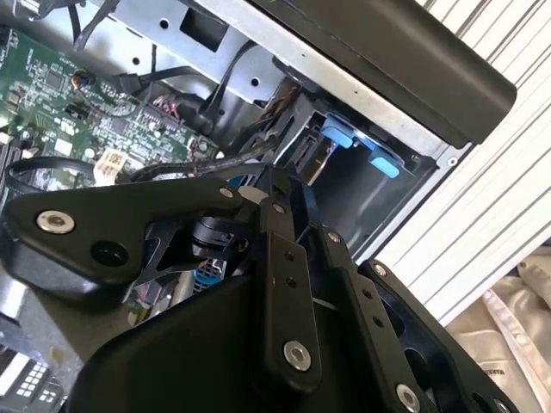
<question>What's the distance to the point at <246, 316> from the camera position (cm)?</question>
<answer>~7.7 cm</answer>
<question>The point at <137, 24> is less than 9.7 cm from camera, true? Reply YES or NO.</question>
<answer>NO</answer>
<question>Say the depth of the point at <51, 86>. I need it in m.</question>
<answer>~0.282 m</answer>
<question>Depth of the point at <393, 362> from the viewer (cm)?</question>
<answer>~7.2 cm</answer>
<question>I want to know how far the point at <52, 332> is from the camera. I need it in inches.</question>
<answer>~2.4 in</answer>
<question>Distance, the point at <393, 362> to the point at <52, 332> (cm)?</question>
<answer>~6.7 cm</answer>
